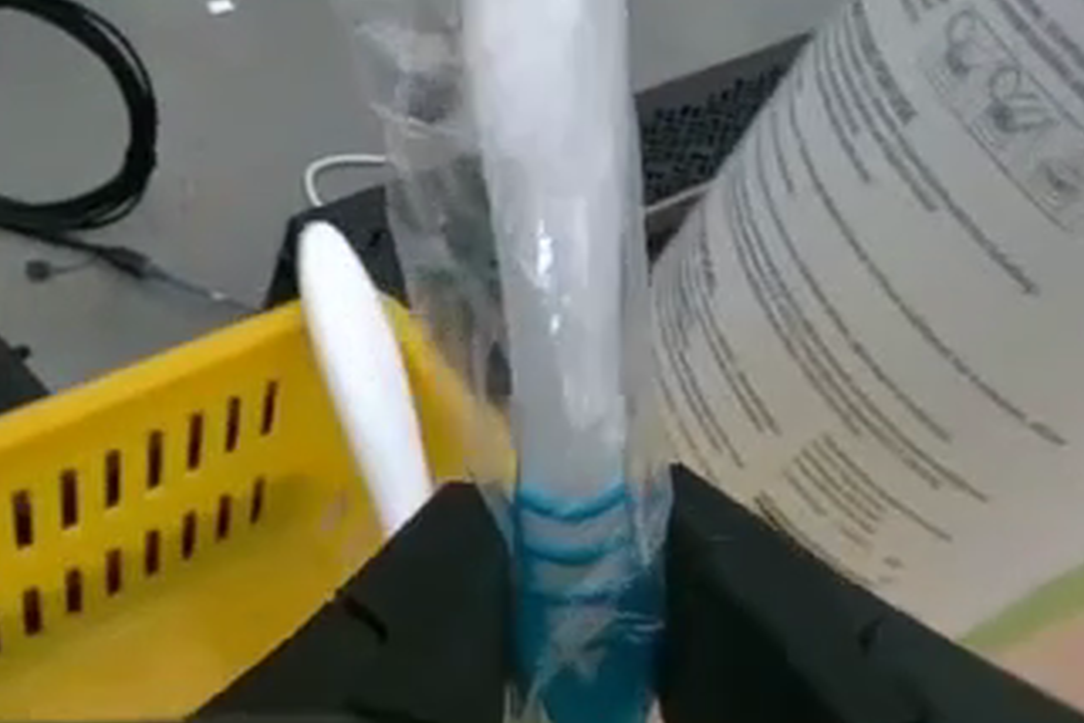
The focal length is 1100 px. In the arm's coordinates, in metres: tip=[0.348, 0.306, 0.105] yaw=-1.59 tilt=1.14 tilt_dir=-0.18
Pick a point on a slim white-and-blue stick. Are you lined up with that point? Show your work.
Slim white-and-blue stick: at (538, 201)
Going straight down, the gripper lands at: (572, 502)
Error right in the picture ≈ -0.014 m
Error up in the picture ≈ 0.010 m
Picture right, in the arm's axes = (cos(yaw), sin(yaw)) = (cos(-1.59), sin(-1.59)) = (-0.019, -1.000)
Picture up, in the arm's axes = (-sin(yaw), cos(yaw)) = (1.000, -0.019)
Move = error right × picture right + error up × picture up = -0.014 × (-0.019, -1.000) + 0.010 × (1.000, -0.019) = (0.010, 0.014) m
Goal = tip + move = (0.348, 0.306) + (0.010, 0.014) = (0.358, 0.320) m
Distance to move = √(0.010² + 0.014²) = 0.017 m
Lined up (within 0.02 m)? 0.017 < 0.02, so yes
